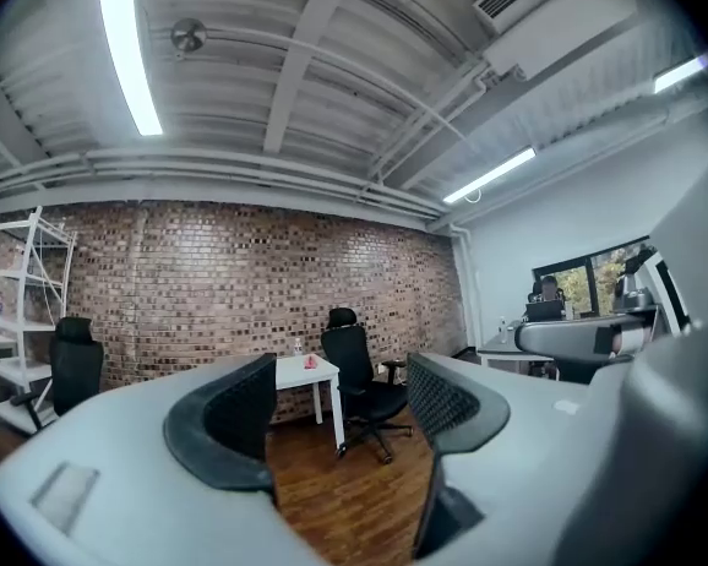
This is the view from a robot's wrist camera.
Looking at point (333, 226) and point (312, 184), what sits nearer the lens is point (312, 184).
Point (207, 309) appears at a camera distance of 1.35 meters.
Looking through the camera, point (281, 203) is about 1.81 meters away.
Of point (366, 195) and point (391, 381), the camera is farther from point (366, 195).
